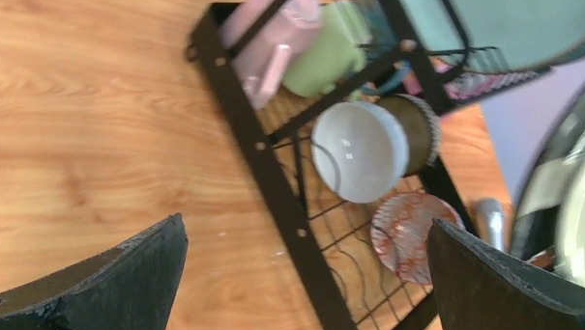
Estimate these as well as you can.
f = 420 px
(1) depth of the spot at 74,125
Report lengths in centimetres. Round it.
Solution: 38
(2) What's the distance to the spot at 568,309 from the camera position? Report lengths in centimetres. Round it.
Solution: 7
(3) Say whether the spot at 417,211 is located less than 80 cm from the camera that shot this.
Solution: Yes
